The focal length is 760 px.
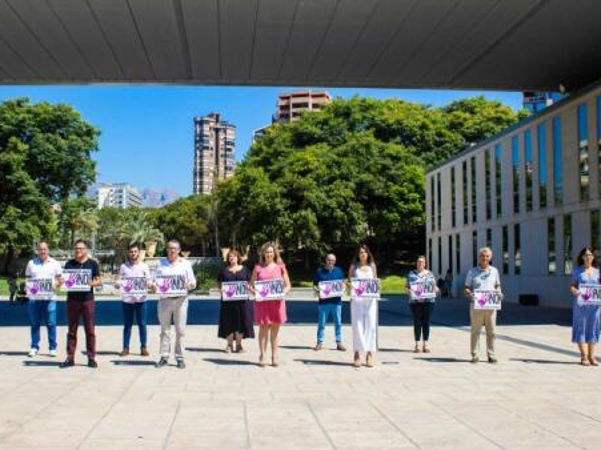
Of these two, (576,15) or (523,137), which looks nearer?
(576,15)

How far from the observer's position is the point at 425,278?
13.8m

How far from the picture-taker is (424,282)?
13.7 meters

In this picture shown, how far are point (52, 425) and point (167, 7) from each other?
12.5 m

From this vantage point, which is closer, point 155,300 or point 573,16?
point 573,16

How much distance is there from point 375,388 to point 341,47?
13.2 meters

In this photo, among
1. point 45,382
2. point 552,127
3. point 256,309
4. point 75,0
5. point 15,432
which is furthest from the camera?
point 552,127

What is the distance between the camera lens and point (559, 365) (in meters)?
11.9

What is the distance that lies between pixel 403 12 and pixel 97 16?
7.23m

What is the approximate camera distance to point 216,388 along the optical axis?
9.34 m

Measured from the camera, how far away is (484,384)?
984cm

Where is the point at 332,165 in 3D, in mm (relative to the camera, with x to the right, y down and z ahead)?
(2399, -4459, 57351)

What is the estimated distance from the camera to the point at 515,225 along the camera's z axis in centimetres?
3611

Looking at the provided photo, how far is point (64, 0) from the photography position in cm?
1680

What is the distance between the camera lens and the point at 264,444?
20.6 feet

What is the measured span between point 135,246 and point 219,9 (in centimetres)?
764

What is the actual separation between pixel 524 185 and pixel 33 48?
2274 cm

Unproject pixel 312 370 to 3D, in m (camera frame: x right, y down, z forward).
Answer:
(0.17, 2.13, 11.11)

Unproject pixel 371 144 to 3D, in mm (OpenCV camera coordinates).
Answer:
(5481, -6264, 59353)

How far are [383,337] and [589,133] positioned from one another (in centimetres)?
1502

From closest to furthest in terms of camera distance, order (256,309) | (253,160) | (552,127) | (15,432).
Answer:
(15,432) < (256,309) < (552,127) < (253,160)

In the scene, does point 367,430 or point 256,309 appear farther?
point 256,309

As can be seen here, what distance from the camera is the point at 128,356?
12.8 meters
